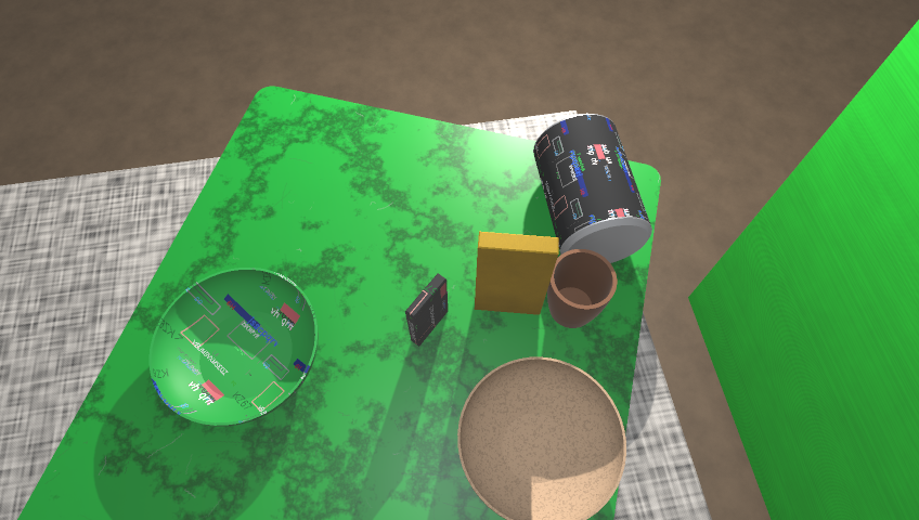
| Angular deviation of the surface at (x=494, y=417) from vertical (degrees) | 58 |
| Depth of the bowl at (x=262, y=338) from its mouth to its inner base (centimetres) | 2.8 |
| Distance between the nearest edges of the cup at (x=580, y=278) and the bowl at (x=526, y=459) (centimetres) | 3.6 |
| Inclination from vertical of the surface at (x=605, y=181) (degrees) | 89 |
